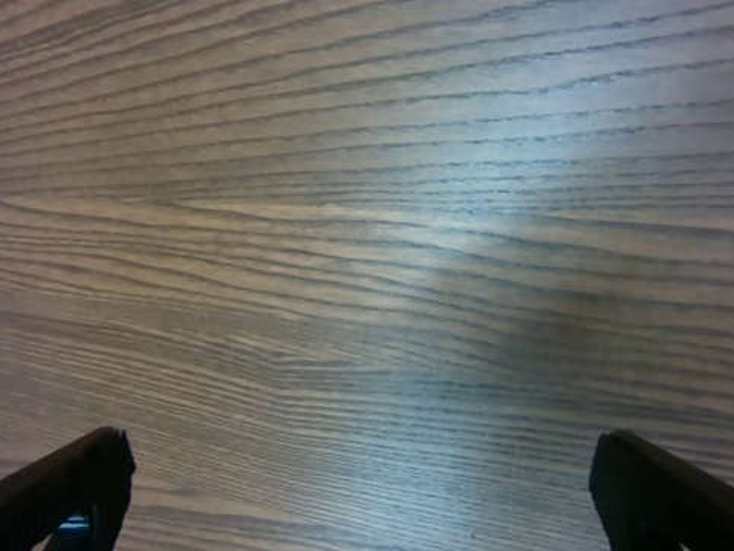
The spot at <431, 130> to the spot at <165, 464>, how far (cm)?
23.6 cm
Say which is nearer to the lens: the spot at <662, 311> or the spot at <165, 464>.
the spot at <662, 311>
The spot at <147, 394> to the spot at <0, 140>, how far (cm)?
17.4 cm
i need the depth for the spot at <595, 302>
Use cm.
19.4 cm
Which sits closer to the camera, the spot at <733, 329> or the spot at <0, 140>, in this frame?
the spot at <733, 329>
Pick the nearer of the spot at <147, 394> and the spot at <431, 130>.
the spot at <431, 130>
